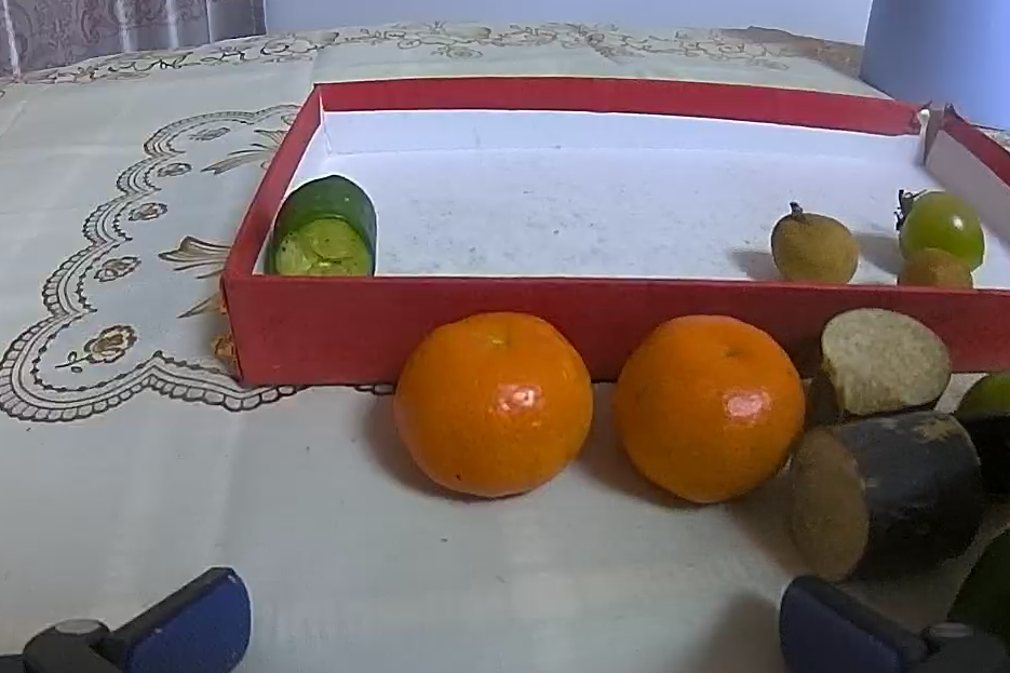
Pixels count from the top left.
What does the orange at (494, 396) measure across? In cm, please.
4.5 cm
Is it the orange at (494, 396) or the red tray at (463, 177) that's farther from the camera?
the red tray
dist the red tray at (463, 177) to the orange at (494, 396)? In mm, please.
188 mm
